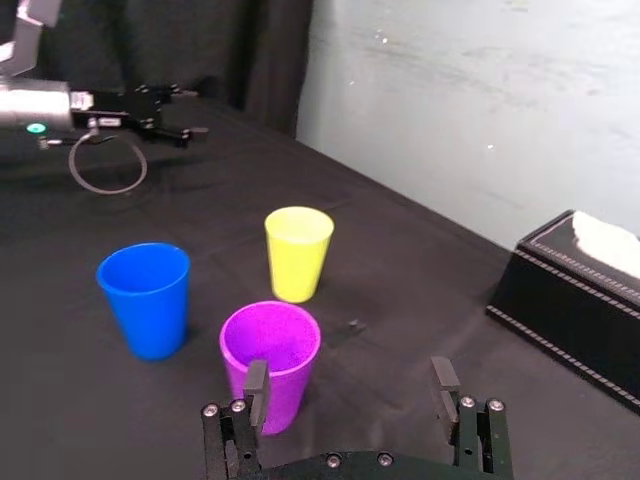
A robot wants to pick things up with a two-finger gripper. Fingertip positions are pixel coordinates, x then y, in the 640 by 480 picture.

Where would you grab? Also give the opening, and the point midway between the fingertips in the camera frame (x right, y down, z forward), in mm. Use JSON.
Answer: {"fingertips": [[254, 245], [339, 253]], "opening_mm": 85, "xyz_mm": [-26, 3, 392]}

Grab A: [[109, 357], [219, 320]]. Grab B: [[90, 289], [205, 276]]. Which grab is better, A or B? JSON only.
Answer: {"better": "B", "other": "slips"}

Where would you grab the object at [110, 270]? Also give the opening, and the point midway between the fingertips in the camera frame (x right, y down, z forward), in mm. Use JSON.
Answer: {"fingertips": [[90, 308], [204, 285]], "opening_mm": 86, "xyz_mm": [-139, 40, 314]}

